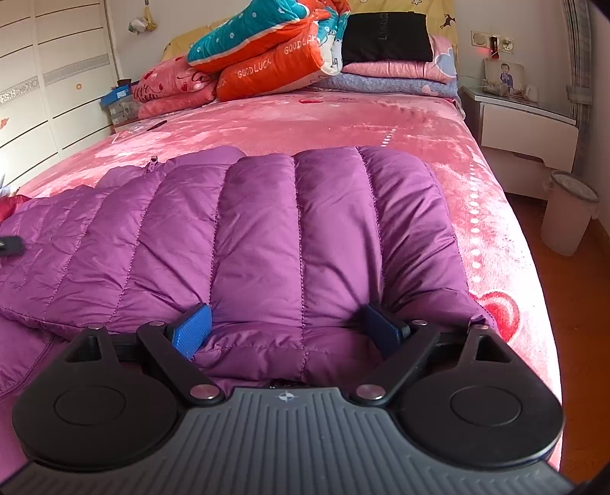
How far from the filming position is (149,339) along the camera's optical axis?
0.080 m

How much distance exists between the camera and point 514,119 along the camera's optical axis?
701 millimetres

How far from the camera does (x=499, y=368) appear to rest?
0.057 metres

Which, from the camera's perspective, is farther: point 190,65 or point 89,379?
point 190,65

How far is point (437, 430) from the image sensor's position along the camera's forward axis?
0.043m

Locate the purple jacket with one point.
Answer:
(267,229)

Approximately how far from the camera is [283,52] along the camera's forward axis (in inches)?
36.92

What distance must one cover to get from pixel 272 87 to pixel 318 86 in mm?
193

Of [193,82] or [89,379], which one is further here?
[193,82]

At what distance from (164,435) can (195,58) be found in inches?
60.78

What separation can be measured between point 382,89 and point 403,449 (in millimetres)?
1084

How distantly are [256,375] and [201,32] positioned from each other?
2.072 meters

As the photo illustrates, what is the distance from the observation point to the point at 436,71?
2.528ft

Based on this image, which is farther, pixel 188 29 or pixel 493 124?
pixel 188 29

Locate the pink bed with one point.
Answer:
(343, 122)

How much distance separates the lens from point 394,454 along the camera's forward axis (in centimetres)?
4.0

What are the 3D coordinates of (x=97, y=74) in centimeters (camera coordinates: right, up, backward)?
(-173.9, 149.8, -163.1)

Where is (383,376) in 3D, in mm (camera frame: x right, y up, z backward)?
(22, -33, -65)

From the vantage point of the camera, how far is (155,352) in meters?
0.073
